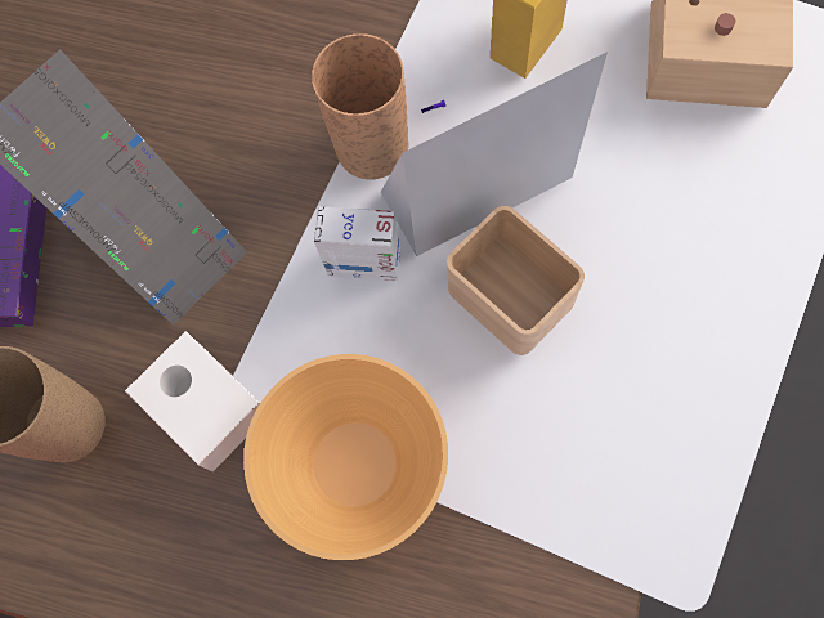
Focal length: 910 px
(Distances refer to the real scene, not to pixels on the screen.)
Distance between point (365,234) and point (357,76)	11 cm
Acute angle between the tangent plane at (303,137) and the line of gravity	90°
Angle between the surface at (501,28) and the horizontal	90°
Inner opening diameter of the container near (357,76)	5 cm
